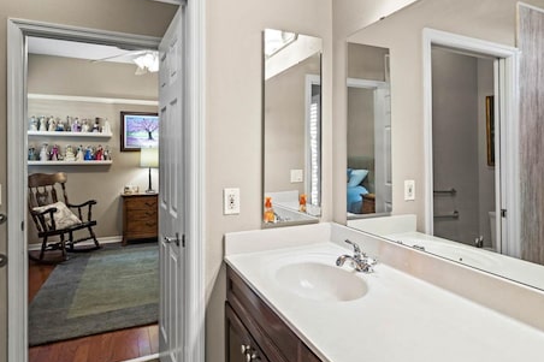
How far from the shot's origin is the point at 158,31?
2550 millimetres

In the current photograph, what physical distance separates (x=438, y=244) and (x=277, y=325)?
63 centimetres

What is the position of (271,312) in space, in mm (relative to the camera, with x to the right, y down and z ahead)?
(2, 404, 1170)

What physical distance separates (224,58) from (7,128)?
1387mm

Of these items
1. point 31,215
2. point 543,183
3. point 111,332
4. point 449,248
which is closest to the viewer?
point 543,183

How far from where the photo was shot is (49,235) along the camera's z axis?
186 inches

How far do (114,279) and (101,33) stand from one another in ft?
8.64

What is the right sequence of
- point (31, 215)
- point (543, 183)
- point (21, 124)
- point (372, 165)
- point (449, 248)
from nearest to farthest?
point (543, 183), point (449, 248), point (372, 165), point (21, 124), point (31, 215)

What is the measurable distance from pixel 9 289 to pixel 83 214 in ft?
11.6

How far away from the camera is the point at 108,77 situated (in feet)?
18.0

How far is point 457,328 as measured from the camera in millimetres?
928

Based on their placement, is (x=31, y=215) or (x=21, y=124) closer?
(x=21, y=124)

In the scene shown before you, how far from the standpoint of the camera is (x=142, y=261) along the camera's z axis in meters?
4.66

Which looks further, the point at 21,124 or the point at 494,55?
the point at 21,124

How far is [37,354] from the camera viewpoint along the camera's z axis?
2.67m

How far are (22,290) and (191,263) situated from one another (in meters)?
1.28

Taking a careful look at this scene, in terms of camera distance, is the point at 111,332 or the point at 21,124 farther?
the point at 111,332

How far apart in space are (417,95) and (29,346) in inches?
118

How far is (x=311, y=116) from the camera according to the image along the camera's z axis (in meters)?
1.83

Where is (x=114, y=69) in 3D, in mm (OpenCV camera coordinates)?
(-2290, -1654, 5512)

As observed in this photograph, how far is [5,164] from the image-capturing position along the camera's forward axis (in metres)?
2.17

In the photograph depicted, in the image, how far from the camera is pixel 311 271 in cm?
158

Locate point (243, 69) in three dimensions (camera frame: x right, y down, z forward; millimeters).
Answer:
(-127, -518, 1686)
